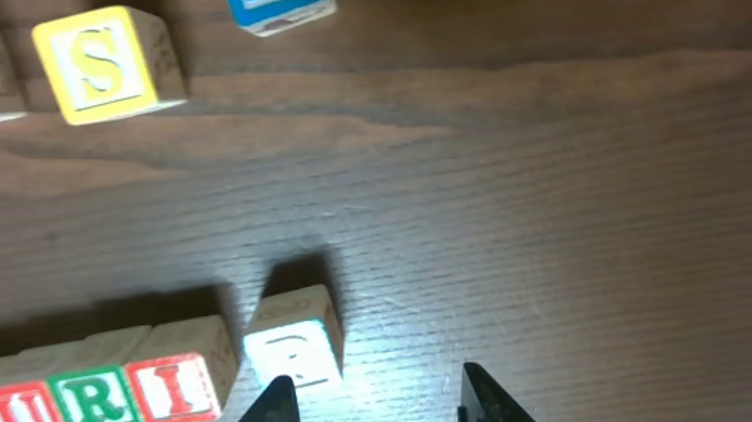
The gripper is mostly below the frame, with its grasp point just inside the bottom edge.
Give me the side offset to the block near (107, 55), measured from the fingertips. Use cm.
7.8 to the left
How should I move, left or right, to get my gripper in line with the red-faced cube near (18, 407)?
left
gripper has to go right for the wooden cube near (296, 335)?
no
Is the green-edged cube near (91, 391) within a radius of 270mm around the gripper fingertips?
yes
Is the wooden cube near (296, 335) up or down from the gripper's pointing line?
down
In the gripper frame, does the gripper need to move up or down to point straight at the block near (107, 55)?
up
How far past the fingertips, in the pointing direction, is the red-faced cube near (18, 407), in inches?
2.5
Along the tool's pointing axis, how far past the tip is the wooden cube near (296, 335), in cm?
7.0
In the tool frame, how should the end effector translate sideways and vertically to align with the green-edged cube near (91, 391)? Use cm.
10.2 to the left, then 5.6 down
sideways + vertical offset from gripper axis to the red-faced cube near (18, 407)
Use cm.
13.1 to the left, then 6.3 down
